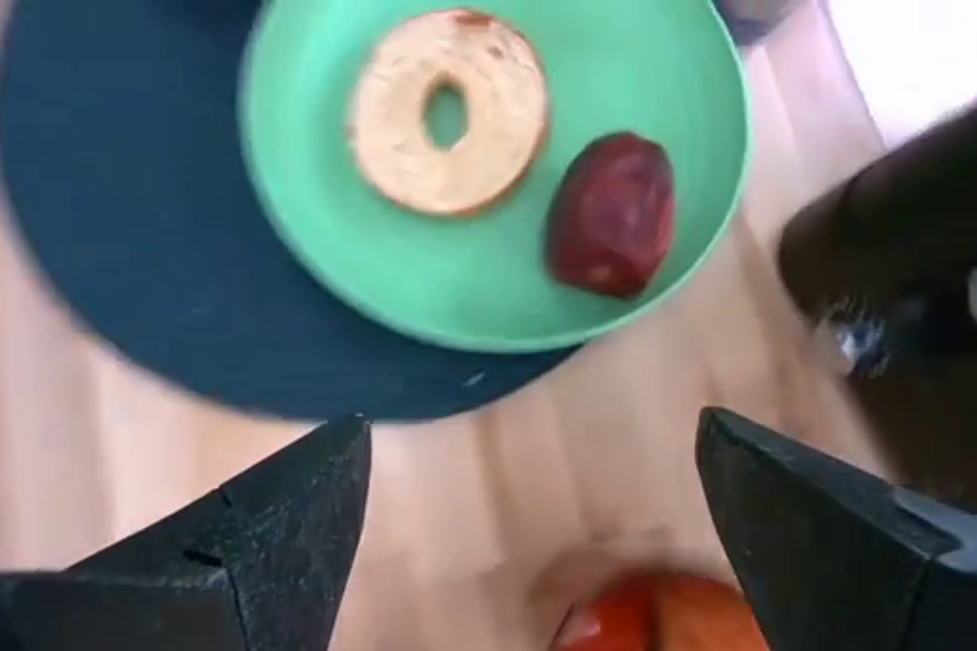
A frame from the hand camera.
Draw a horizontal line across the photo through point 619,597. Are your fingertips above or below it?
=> The fingertips appear above point 619,597 in the photo.
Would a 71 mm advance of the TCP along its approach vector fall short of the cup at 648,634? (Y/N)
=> Y
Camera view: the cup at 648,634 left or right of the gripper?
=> I'd say right.
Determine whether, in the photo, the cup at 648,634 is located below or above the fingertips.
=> The cup at 648,634 appears below the fingertips in the photo.
